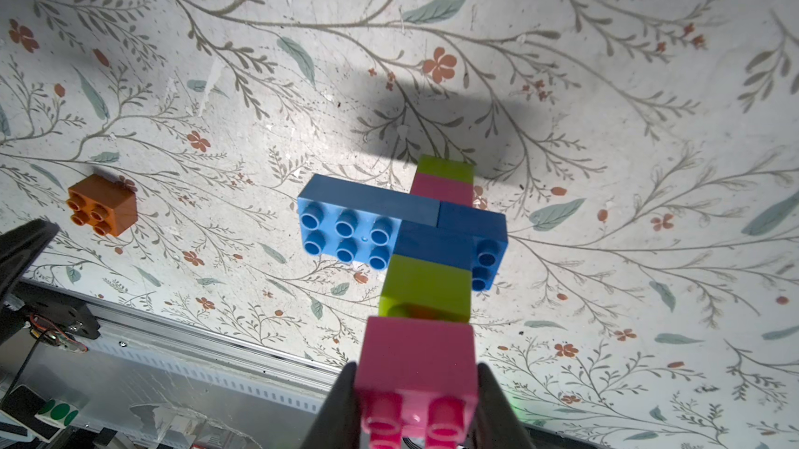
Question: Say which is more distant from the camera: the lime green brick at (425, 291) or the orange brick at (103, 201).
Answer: Of the two, the lime green brick at (425, 291) and the orange brick at (103, 201), the farther is the orange brick.

